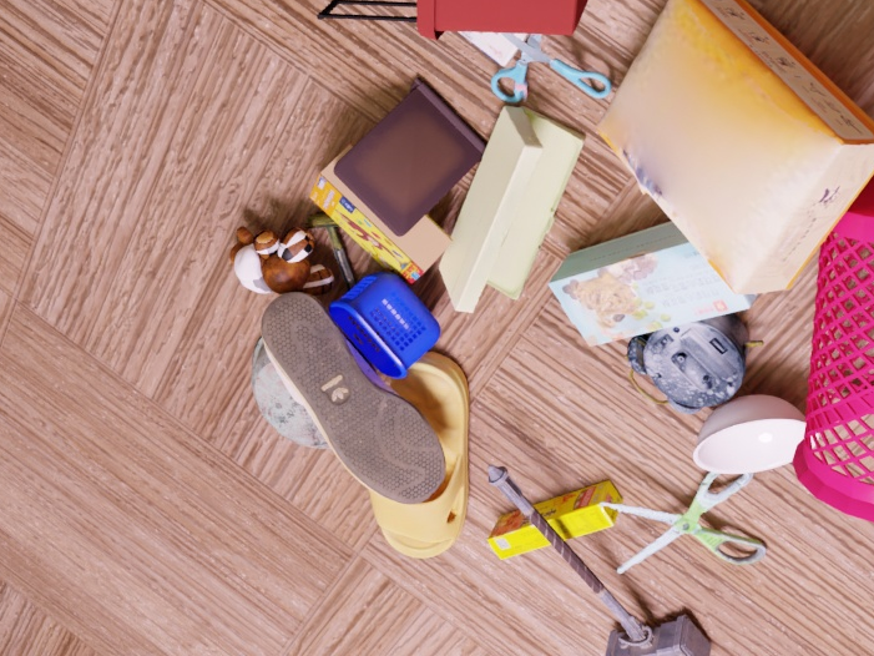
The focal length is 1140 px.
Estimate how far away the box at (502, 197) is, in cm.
102.0
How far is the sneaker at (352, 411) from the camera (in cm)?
111.5
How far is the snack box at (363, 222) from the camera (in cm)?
104.9
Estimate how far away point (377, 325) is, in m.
1.06
